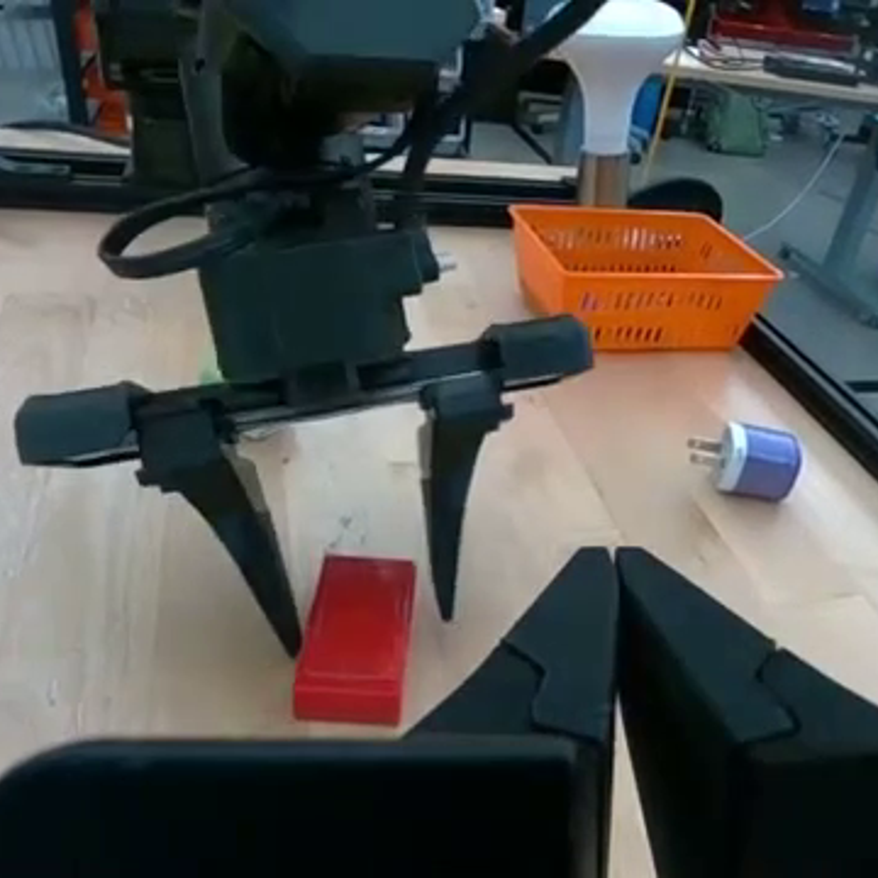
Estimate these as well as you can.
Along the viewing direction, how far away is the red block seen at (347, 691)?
That's 24.8 cm.
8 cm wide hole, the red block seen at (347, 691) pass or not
Yes.
